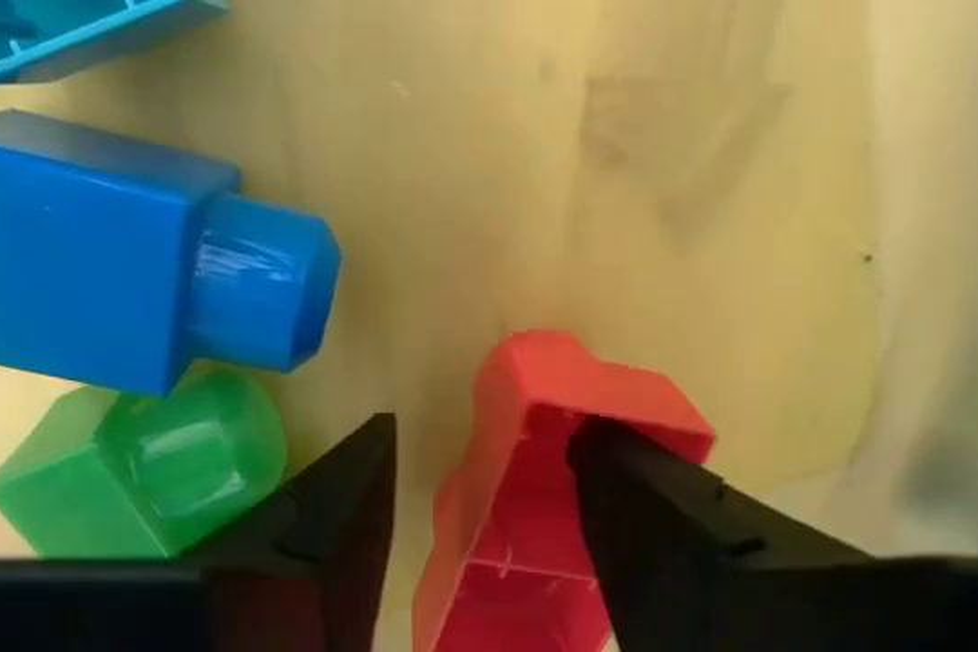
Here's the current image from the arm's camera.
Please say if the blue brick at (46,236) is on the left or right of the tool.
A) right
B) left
B
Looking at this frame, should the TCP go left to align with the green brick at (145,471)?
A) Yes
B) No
A
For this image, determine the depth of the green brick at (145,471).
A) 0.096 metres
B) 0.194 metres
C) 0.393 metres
A
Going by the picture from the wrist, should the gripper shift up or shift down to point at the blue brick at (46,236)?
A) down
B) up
B
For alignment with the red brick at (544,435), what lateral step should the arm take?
Right: 0.010 metres
